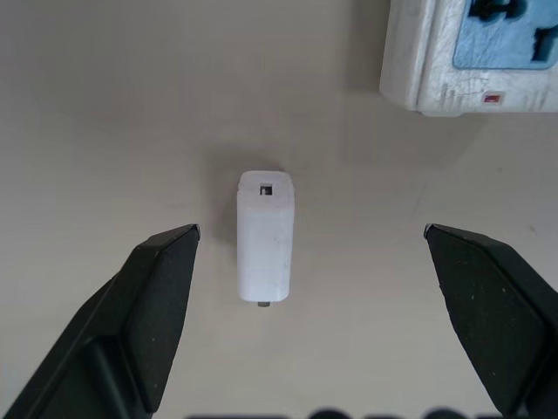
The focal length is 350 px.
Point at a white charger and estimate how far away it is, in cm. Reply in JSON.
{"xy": [264, 236], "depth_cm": 13.0}
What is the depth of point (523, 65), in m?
0.10
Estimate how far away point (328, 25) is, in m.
0.12
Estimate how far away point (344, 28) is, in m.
0.12
